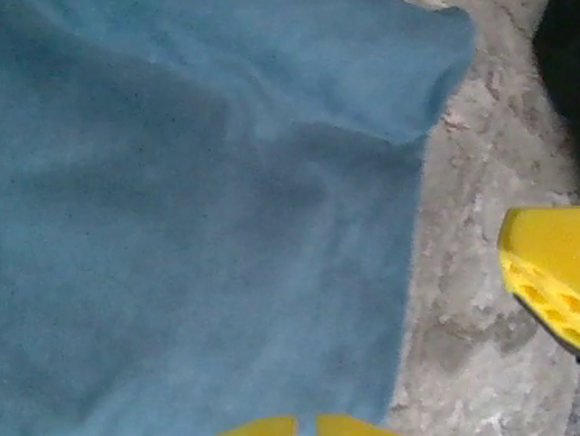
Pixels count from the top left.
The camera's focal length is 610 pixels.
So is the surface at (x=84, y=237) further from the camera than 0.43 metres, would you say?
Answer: No
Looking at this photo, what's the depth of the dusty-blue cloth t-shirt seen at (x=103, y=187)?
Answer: Approx. 0.173 metres
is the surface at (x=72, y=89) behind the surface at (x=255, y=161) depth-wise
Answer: No
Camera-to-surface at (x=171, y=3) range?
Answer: Approx. 0.168 metres
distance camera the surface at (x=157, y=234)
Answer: Approx. 0.186 metres
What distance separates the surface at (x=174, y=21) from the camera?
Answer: Approx. 0.173 metres
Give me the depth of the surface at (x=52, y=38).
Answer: Approx. 0.164 metres
